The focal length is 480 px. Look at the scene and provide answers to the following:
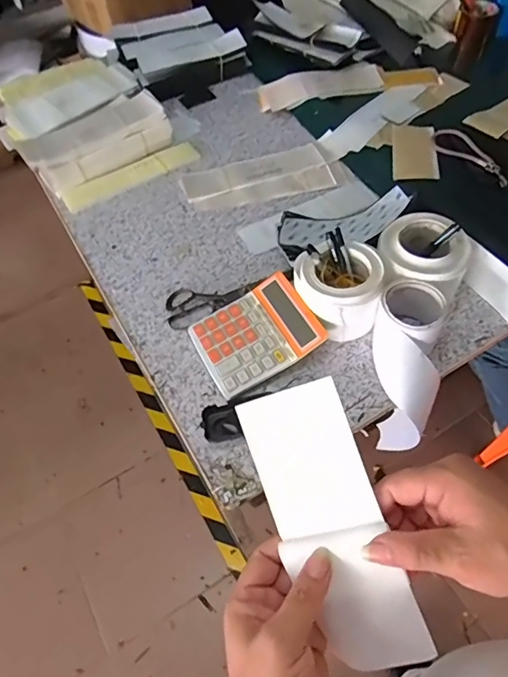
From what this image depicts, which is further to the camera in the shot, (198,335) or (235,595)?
(198,335)

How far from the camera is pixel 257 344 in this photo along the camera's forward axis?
709 mm

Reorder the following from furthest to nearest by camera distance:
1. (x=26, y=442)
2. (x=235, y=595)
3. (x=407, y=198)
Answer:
(x=26, y=442) → (x=407, y=198) → (x=235, y=595)

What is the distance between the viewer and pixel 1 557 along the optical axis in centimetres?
124.8

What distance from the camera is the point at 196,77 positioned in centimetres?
112.4

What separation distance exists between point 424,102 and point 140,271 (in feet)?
2.275

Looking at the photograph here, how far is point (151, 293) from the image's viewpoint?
80.7 centimetres

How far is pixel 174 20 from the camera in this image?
119.7 centimetres

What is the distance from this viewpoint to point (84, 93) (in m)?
1.054

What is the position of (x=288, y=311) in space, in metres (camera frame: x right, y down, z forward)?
(0.052, -0.041, 0.720)

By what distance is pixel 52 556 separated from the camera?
1238 mm

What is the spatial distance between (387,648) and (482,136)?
0.895m

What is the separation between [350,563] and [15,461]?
1.322 meters

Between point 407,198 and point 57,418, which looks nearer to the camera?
point 407,198

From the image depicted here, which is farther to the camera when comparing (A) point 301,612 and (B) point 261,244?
(B) point 261,244

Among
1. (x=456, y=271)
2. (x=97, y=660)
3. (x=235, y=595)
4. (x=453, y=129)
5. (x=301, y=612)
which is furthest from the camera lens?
(x=97, y=660)

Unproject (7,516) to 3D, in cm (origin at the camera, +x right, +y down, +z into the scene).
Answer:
(-67.8, 49.0, 131.8)

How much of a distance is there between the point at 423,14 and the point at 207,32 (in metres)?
0.517

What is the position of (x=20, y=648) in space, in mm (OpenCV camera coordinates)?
(-553, 735, 1136)

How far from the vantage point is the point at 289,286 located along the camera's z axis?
29.04 inches

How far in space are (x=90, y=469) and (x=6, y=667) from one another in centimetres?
47.8

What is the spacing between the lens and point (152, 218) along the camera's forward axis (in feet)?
2.990

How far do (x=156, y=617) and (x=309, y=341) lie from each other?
893 millimetres
